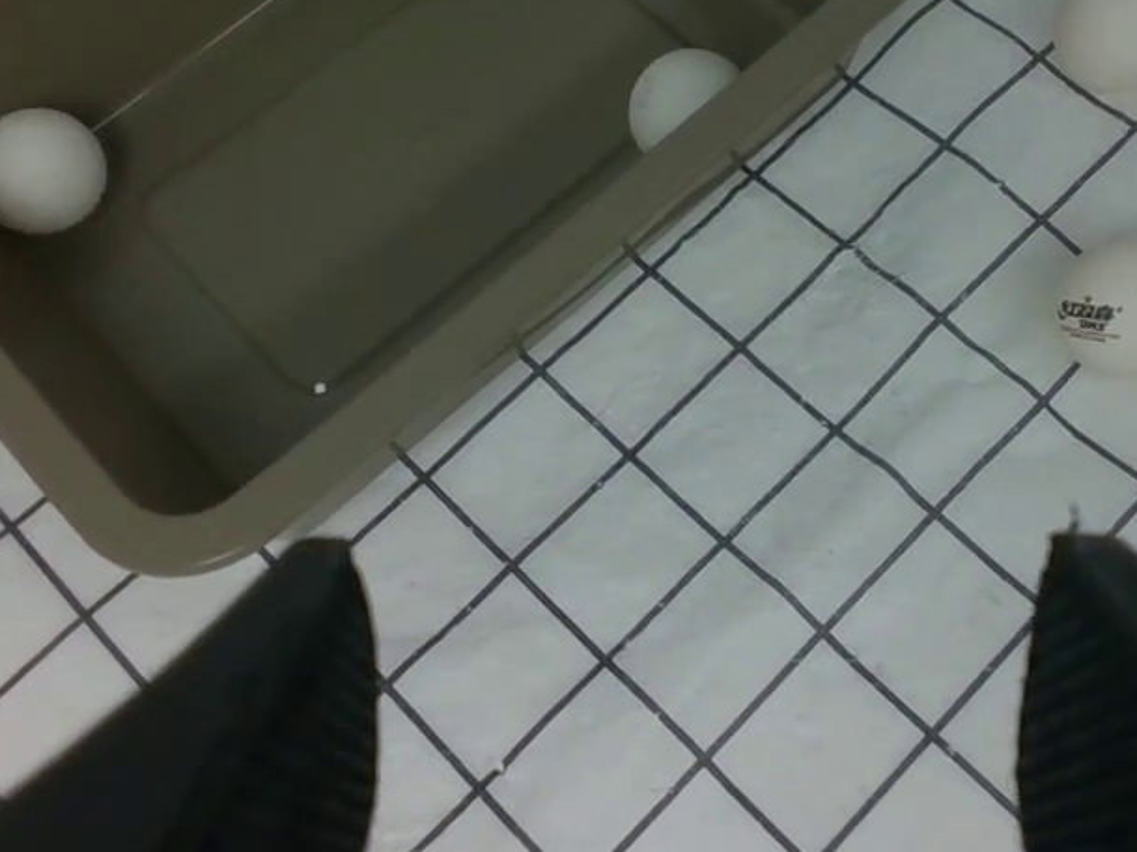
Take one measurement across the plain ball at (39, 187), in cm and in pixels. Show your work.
Real size ≈ 4.0 cm
Opposite edges: (39, 109), (39, 234)
Apparent size = 234 - 109 = 125 px
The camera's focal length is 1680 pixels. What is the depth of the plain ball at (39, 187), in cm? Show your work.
Depth = focal length · real size / apparent size = 1680 · 4.0 / 125 = 53.8 cm
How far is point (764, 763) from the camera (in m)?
0.457
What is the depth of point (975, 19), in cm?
57.1
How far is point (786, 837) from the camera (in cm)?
44.7
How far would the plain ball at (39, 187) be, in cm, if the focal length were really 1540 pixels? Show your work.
Depth = focal length · real size / apparent size = 1540 · 4.0 / 125 = 49.3 cm
